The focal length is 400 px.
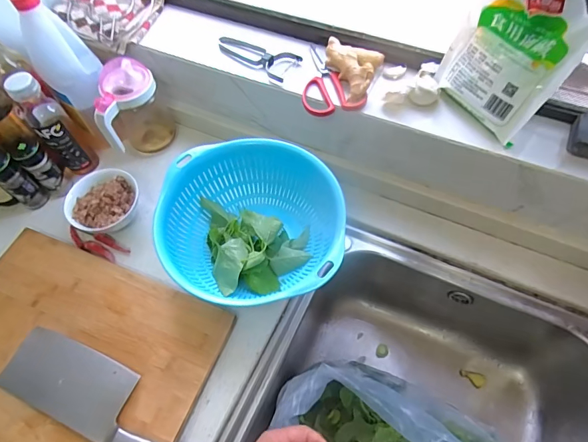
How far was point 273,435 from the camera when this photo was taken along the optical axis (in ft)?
1.351

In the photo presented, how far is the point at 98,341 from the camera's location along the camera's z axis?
53.0 centimetres

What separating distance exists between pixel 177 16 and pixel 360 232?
1.577 ft

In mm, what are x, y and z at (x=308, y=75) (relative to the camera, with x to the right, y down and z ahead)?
(22, -214, 584)

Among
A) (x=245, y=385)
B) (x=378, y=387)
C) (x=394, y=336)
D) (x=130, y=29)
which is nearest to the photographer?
(x=245, y=385)

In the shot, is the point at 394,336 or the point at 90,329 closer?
the point at 90,329

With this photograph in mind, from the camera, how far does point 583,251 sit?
21.99 inches

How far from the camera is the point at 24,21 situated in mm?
574

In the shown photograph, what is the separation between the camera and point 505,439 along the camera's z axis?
647 mm

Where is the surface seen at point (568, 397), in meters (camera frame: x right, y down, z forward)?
(0.406, 0.261, 0.587)

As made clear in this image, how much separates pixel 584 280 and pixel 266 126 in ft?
1.741

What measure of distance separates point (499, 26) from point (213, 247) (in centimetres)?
46.1

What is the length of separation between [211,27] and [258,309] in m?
0.470

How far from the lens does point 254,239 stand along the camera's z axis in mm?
584

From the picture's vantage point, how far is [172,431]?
0.474 m

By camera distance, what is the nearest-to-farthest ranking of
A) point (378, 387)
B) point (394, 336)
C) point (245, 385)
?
1. point (245, 385)
2. point (378, 387)
3. point (394, 336)

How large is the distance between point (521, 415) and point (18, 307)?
79.8 cm

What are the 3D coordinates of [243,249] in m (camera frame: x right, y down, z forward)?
(-0.071, 0.040, 0.553)

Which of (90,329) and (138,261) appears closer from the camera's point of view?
(90,329)

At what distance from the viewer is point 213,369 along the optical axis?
1.729 feet

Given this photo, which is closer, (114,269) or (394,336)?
(114,269)

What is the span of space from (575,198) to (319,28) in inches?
17.00

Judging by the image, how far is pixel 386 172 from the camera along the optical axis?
61.3 cm
